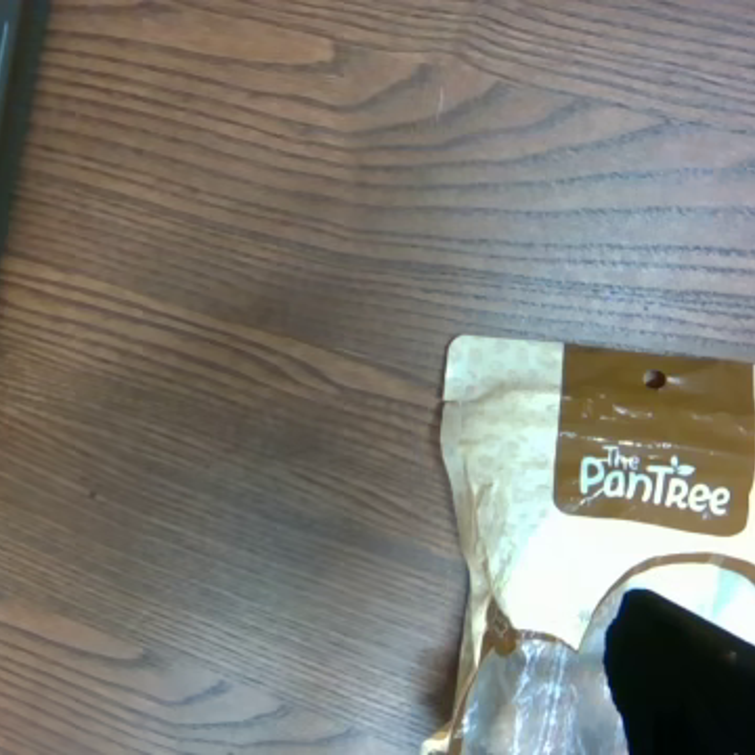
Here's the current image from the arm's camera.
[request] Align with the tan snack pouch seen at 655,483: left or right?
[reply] right
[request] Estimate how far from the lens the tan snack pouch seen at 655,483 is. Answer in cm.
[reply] about 24.6 cm
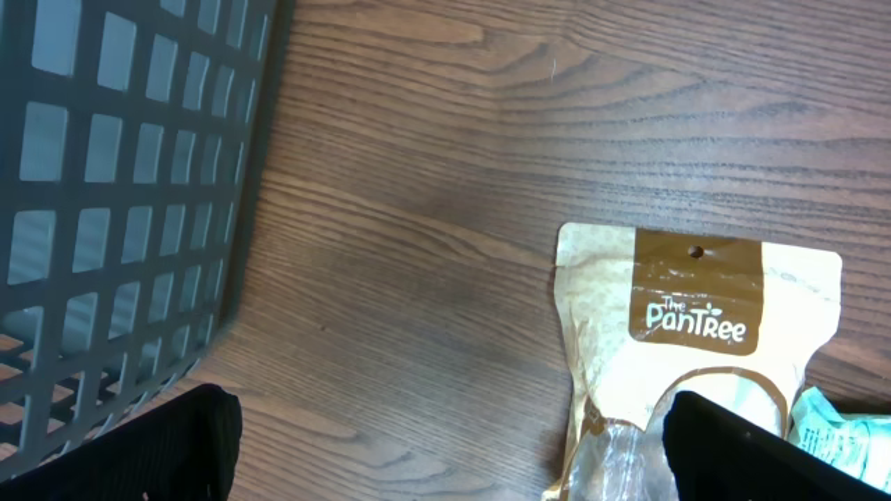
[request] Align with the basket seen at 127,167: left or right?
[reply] left
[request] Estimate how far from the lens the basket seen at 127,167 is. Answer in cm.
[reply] about 18.3 cm
